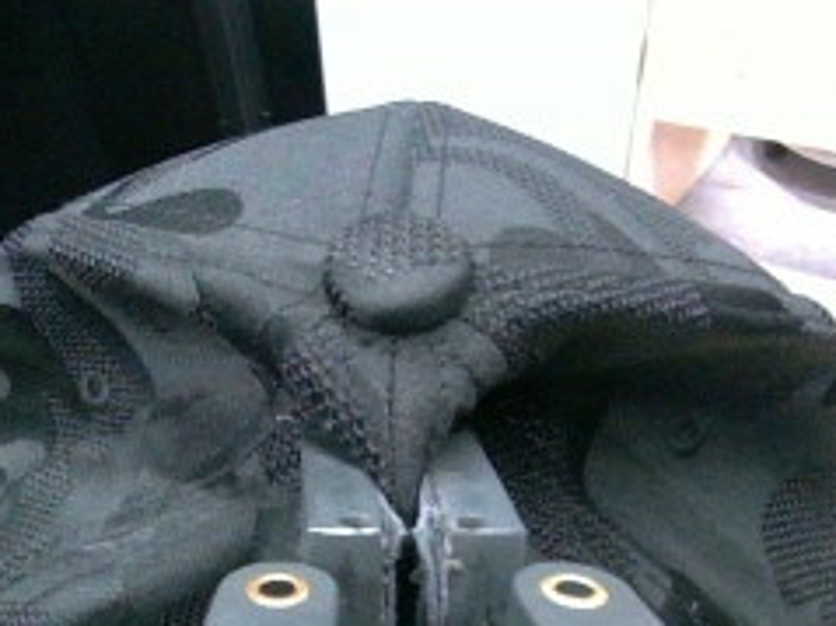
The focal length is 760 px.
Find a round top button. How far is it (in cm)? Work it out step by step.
Position in the image: (400, 281)
Edges: (327, 272), (470, 272)
Span in pixels = 470 - 327 = 143 px
True span ≈ 1.9 cm
Depth = focal length × true span / span in pixels = 760 × 1.9 / 143 = 10.1 cm
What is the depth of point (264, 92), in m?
1.521
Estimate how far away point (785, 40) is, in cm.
116.6
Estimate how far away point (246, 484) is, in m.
0.108
